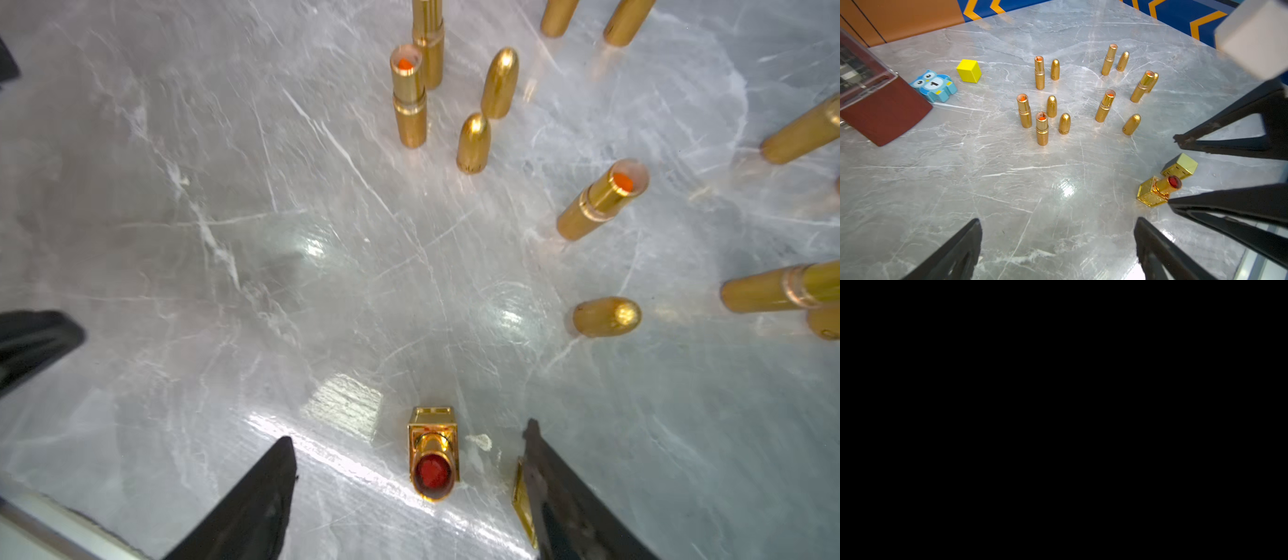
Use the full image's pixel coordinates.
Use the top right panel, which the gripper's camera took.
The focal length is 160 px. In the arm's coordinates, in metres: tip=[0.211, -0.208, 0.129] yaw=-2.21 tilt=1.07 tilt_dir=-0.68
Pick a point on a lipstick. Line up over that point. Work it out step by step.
Lipstick: pixel (1152, 193)
Spot straight below the gripper: (1051, 238)
Error right in the image ~ 0.123 m
Error up in the image ~ 0.043 m
Image right, in the arm's axes = (cos(yaw), sin(yaw)) = (cos(-2.21), sin(-2.21)) = (-0.597, -0.803)
Image up, in the arm's axes = (-sin(yaw), cos(yaw)) = (0.803, -0.597)
Move = error right * image right + error up * image up = 0.123 * (-0.597, -0.803) + 0.043 * (0.803, -0.597) = (-0.039, -0.124) m
Target = tip + move = (0.211, -0.208) + (-0.039, -0.124) = (0.172, -0.332) m
Distance to move = sqrt((-0.039)**2 + (-0.124)**2) = 0.130 m
Lined up to begin with (within 0.02 m)? 0.130 >= 0.02, so no
